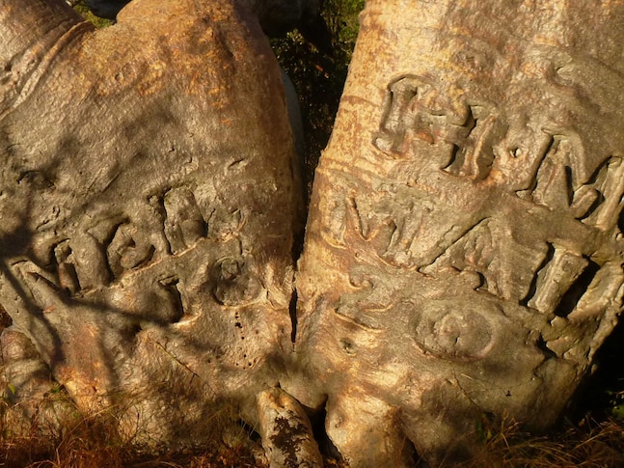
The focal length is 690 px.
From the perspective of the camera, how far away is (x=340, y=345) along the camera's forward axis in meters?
2.86

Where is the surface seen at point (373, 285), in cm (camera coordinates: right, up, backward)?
(24, -20, -269)

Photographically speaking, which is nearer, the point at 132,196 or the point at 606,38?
the point at 606,38

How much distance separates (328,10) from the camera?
5.53 meters

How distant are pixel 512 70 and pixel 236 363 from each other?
1.69 meters

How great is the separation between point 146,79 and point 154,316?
3.27ft

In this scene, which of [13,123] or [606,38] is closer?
[606,38]

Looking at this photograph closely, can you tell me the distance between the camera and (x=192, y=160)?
2.80 meters

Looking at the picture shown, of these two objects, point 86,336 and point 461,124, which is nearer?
point 461,124

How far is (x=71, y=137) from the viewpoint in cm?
268

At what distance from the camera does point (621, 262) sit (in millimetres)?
2534

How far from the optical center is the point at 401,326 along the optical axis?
2.69 m

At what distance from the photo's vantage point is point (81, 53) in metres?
2.72

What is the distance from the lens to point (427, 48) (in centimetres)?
237

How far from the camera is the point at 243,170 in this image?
286cm

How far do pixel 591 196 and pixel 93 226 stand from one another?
1915mm

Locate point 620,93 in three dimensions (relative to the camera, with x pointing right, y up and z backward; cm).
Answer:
(101, 46, -226)

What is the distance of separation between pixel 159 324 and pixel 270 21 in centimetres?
227

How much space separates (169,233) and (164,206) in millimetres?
111

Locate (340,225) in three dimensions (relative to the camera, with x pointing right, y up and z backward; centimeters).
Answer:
(11, 3, -272)

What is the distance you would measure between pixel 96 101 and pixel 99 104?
2 centimetres
